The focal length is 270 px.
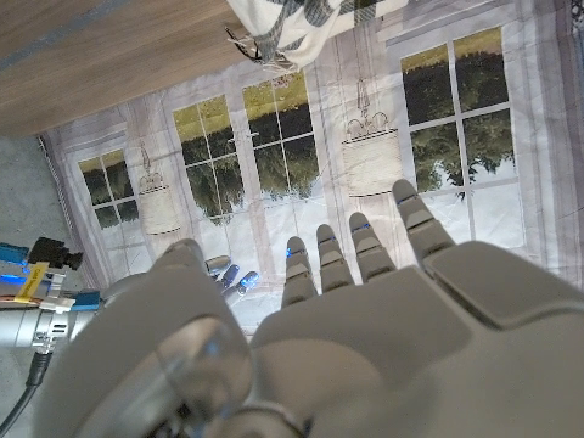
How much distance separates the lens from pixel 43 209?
87.1 centimetres

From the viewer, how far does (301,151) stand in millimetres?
600

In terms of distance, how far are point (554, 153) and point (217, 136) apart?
0.666m

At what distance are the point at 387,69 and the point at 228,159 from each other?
390 mm

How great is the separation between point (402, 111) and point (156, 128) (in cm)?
59.1

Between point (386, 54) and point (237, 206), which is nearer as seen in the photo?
point (386, 54)

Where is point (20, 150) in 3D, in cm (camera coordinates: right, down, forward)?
(-79.3, -18.4, 83.7)

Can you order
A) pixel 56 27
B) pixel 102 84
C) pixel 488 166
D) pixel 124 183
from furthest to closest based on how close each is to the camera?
pixel 124 183
pixel 102 84
pixel 488 166
pixel 56 27

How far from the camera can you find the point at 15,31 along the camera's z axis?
393 mm

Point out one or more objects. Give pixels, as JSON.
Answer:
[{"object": "printed window backdrop", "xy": [286, 146]}]

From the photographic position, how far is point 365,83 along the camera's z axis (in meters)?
0.539

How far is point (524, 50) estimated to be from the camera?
451 mm

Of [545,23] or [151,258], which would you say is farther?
[151,258]

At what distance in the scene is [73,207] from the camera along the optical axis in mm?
856

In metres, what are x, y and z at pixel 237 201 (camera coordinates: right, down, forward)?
(-0.130, -0.039, 0.669)

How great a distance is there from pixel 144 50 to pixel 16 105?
1.198 ft

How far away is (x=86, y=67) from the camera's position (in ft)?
1.715

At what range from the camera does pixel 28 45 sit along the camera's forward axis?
431 millimetres
